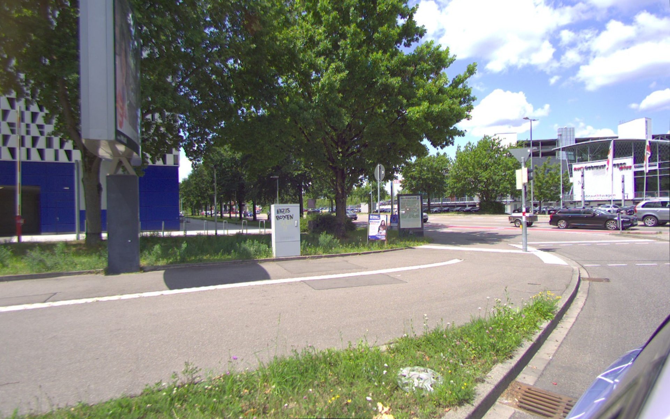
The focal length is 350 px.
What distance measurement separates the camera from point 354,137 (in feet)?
66.2

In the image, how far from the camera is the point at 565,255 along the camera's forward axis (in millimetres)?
11851

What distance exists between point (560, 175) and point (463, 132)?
37.9 metres

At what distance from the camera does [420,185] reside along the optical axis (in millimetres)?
68283

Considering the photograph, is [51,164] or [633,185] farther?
[633,185]

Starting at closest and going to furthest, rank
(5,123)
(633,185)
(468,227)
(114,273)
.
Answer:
(114,273) < (5,123) < (468,227) < (633,185)

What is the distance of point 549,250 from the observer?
1324 centimetres

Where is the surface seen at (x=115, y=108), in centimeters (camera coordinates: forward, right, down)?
(576, -357, -155)

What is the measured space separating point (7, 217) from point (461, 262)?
35.1 metres

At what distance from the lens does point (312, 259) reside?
9746mm

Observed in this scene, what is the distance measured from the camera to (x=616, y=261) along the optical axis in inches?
399

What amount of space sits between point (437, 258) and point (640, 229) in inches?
730

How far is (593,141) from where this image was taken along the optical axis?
59.1 metres

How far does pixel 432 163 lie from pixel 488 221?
97.3 feet

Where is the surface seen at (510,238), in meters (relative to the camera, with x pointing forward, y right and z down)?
(18.91, 9.79, 1.73)

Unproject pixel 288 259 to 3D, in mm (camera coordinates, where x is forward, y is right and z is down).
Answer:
(9596, -1170, 1438)

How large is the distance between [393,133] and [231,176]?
38.9 metres

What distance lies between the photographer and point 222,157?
2068 inches

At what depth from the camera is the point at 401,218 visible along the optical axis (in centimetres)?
1935

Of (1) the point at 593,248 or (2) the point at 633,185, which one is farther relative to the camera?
(2) the point at 633,185

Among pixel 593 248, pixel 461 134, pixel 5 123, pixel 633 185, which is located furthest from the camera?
pixel 633 185

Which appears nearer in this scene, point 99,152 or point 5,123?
point 99,152

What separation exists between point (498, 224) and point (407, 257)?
22.9 metres
